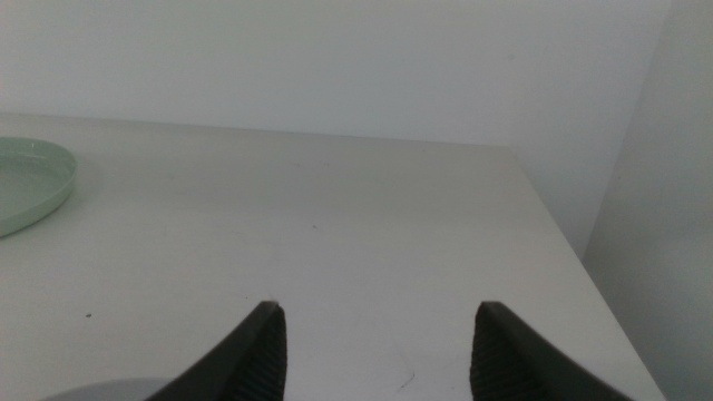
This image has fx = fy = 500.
- closer to camera: the surface at (696, 333) or the surface at (635, 217)? Answer in a sentence.
- Between the surface at (635, 217) and the surface at (696, 333), the nearer to the camera turns out to be the surface at (696, 333).
- I'm checking: the surface at (651, 383) further than 30 inches from the camera?
- Nope.
- From this vantage point, how far off is the surface at (521, 88)? Answer in inches. Answer in a sentence.
- The z-distance from the camera to the surface at (521, 88) is 23.5 inches.
- How far back from the lens is the surface at (497, 238)? Answer in inches. Answer in a sentence.
- The camera sees the surface at (497, 238) at a depth of 17.2 inches.
- Estimate the real-world distance between the surface at (651, 383) and the surface at (497, 238). Answer in inches. Answer in a sentence.
- The surface at (651, 383) and the surface at (497, 238) are 6.4 inches apart.
- If I'm looking through this camera, how far away is the surface at (312, 95)? Answer in inches. Answer in a sentence.
- The surface at (312, 95) lies at roughly 23.7 inches from the camera.
- The surface at (67, 353) — depth? Answer in inches. Answer in a sentence.
- The depth at the surface at (67, 353) is 11.7 inches.
